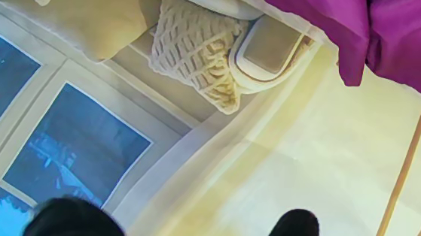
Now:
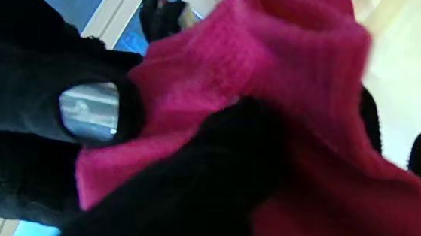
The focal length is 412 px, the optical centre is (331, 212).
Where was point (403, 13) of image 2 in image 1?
[312, 102]
